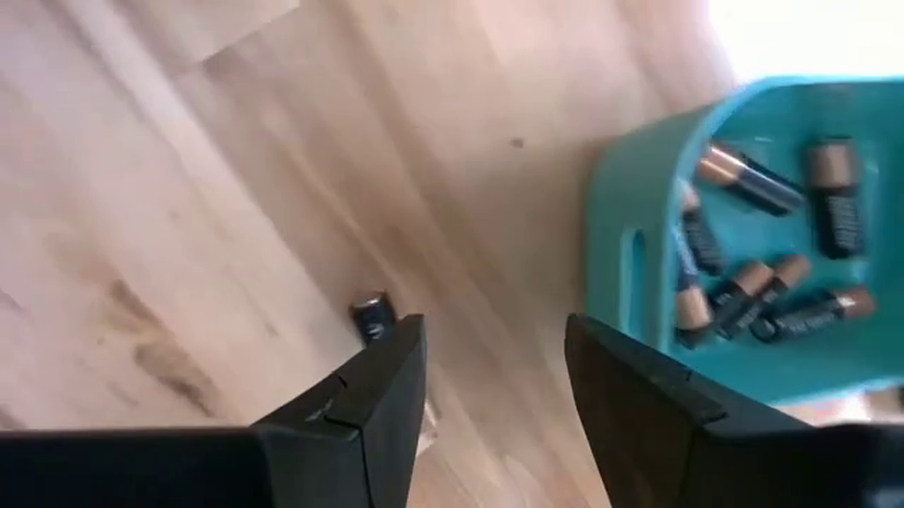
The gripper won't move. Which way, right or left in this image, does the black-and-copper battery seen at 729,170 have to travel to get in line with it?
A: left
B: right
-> A
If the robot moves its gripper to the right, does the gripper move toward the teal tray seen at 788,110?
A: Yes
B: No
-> A
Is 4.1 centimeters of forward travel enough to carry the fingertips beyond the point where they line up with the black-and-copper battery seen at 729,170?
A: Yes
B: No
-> B
